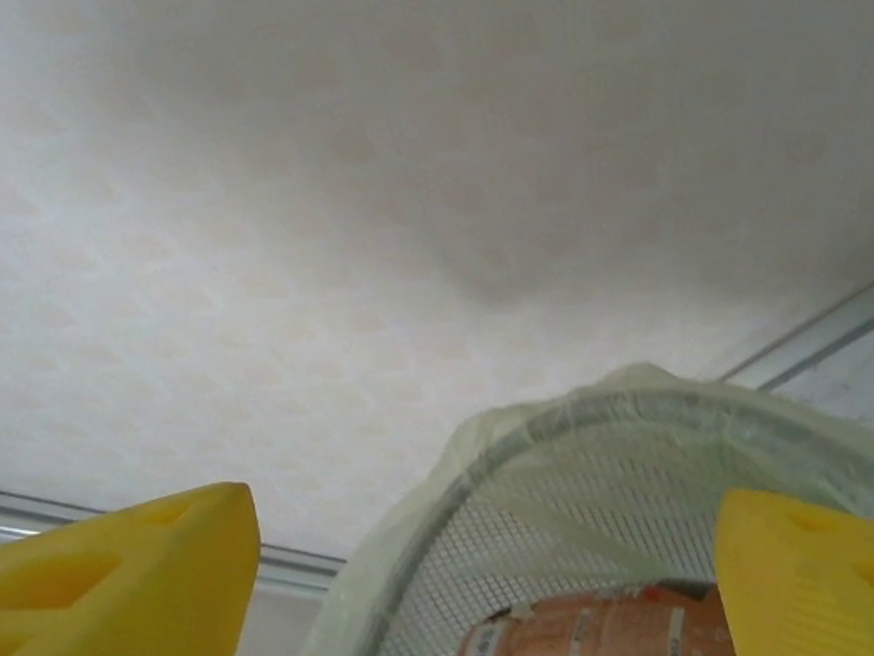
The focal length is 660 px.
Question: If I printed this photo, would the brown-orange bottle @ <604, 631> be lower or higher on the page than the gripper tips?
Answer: lower

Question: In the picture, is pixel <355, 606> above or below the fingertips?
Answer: below

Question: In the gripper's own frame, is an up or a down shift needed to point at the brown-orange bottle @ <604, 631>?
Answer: down

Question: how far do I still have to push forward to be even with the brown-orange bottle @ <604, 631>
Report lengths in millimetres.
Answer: 62

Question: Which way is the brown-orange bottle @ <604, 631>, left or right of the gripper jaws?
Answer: right

